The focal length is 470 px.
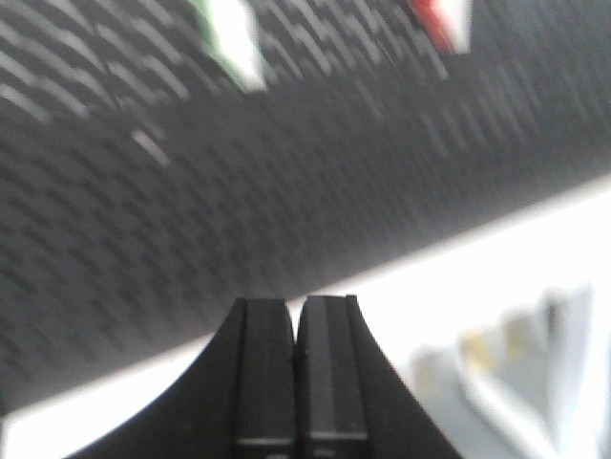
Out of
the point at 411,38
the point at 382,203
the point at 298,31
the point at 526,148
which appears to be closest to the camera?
the point at 298,31

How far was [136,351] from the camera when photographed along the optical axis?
0.27 m

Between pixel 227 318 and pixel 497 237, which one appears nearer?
pixel 227 318

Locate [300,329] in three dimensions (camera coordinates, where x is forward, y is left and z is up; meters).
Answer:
(0.098, -0.001, -0.025)

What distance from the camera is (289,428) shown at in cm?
7.2

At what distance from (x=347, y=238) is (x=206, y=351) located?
0.23 m

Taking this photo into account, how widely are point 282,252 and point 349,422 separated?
222 mm

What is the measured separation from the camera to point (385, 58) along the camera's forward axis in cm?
28.2

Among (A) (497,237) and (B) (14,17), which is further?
(A) (497,237)

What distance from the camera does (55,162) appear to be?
22.3cm

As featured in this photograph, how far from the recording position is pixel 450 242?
351 mm

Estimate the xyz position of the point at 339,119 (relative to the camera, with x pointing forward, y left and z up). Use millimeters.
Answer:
(282, -26, 54)

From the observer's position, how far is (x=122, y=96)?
229 mm

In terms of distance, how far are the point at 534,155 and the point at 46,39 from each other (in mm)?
329

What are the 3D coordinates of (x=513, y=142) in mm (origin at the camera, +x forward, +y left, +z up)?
(348, -160, 48)

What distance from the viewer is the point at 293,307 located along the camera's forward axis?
0.31 metres

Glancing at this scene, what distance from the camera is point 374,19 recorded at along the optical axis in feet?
0.89

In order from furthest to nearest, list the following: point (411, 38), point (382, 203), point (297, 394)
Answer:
point (382, 203) > point (411, 38) > point (297, 394)

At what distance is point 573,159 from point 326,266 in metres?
0.23

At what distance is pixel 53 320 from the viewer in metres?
0.24

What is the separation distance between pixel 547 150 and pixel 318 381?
0.35 meters

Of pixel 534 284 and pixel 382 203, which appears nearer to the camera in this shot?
pixel 382 203

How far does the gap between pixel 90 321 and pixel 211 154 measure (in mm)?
111
